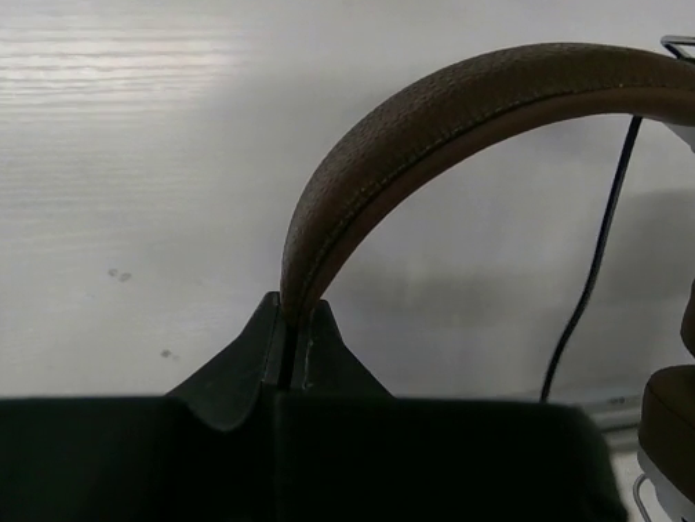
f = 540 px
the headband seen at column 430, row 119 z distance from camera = 11 cm
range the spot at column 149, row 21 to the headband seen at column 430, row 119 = 14 cm
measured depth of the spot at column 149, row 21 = 20 cm
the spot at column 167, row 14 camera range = 20 cm
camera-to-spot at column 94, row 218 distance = 21 cm
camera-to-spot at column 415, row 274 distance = 25 cm
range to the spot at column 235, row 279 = 23 cm
